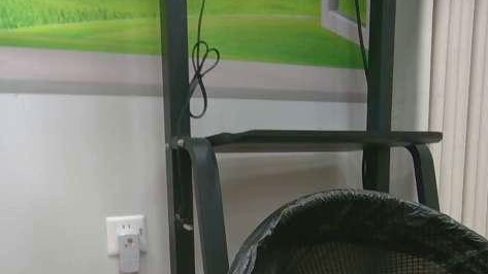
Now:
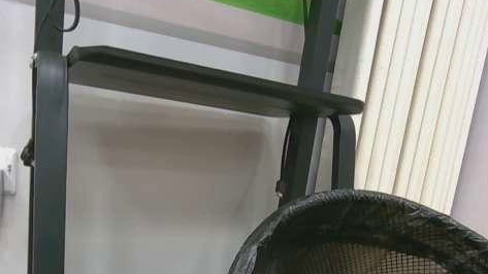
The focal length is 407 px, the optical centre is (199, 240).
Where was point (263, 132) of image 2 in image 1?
[338, 166]
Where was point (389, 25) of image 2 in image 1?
[440, 60]
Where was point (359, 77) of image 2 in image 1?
[420, 108]
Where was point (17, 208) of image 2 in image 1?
[148, 264]
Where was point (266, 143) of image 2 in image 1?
[342, 175]
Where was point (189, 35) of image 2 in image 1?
[269, 96]
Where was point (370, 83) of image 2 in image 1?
[430, 111]
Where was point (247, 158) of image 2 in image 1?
[327, 190]
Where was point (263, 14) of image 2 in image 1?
[326, 67]
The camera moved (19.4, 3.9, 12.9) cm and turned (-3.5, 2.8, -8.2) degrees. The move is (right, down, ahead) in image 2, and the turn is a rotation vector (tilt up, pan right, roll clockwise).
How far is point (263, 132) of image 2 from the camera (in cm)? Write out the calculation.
Match in image 1: (338, 166)
Lens distortion: small
With the camera's turn undone = (338, 166) rotated by (3.5, -2.8, 8.2) degrees = (328, 161)
Shift in x = 328 − 263 = 65 px
Pixels from centre = 328 − 199 = 129 px
Depth = (focal length × move right − pixels from centre × move ahead) ÷ shift = (407 × 19.4 − 129 × 12.9) ÷ 65 = (7895.8 − 1664.1) ÷ 65 = 6231.7 ÷ 65 = 95.9 cm
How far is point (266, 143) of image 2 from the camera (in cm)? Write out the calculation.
Match in image 1: (342, 175)
Lens distortion: small
With the camera's turn undone = (342, 175) rotated by (3.5, -2.8, 8.2) degrees = (331, 170)
Shift in x = 331 − 266 = 65 px
Pixels from centre = 331 − 199 = 132 px
Depth = (focal length × move right − pixels from centre × move ahead) ÷ shift = (407 × 19.4 − 132 × 12.9) ÷ 65 = (7895.8 − 1702.8) ÷ 65 = 6193 ÷ 65 = 95.3 cm
